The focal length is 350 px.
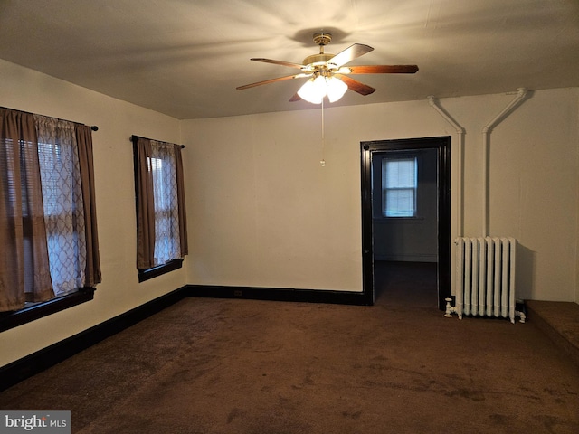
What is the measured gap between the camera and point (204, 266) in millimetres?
4984

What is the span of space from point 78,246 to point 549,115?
497 centimetres

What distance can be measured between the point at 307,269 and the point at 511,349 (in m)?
2.36

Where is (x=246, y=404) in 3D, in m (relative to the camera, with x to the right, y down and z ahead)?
(-0.29, 1.28, 2.39)

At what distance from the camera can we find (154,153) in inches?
167

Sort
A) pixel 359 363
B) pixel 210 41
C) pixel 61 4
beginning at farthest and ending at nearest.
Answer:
pixel 359 363 → pixel 210 41 → pixel 61 4

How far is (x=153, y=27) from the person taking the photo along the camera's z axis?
2.16 meters

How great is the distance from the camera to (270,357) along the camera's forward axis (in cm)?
307

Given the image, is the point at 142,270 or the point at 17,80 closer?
the point at 17,80

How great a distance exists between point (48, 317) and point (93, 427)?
1.23 metres

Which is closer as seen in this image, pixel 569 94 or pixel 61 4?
pixel 61 4

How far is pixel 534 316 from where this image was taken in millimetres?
3658

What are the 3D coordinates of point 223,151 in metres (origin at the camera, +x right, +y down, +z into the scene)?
(-0.91, -0.90, 4.81)

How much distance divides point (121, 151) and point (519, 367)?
4.26 metres

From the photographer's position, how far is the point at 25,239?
8.94ft

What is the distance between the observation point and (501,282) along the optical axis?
3811 millimetres

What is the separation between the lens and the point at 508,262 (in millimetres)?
3752

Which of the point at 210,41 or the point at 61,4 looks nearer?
the point at 61,4

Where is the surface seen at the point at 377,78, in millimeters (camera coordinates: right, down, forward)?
(816, -1285, 3240)

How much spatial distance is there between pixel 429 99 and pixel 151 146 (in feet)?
10.8

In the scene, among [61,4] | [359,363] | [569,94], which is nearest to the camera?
[61,4]

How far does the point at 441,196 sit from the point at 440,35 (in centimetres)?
216

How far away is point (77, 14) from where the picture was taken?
1.97 meters
